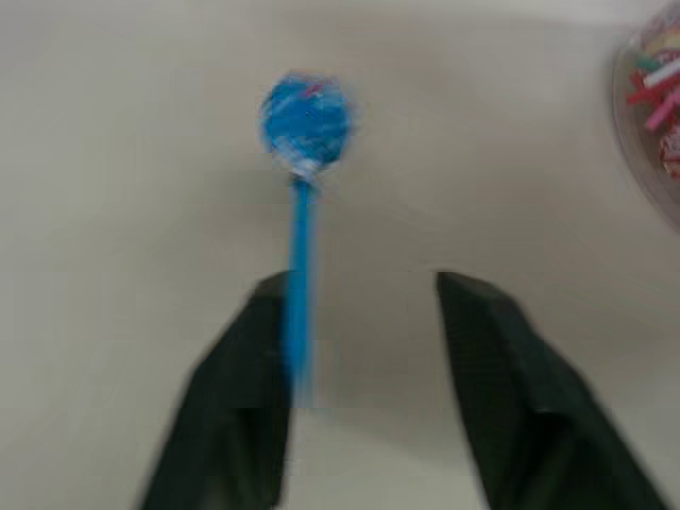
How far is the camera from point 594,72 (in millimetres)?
171

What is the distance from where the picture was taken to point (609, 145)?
16.3 centimetres

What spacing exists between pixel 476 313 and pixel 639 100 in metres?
0.15

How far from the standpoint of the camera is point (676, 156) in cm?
15.6

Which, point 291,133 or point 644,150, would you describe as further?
point 644,150

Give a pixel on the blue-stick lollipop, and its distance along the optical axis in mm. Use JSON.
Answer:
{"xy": [306, 121], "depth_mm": 106}

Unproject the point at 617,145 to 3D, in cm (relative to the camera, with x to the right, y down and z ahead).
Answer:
(11.0, -4.4, 16.4)

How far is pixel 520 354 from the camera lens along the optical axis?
67 mm

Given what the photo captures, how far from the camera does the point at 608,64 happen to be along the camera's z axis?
0.571 feet

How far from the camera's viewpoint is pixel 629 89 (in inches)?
6.56

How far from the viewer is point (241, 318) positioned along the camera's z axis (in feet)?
0.24

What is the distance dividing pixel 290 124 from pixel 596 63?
145 mm

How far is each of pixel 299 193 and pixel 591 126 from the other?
0.428 feet

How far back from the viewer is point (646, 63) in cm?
16.1

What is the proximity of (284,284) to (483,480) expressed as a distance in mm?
52

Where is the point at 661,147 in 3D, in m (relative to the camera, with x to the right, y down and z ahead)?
(0.124, -0.042, 0.160)
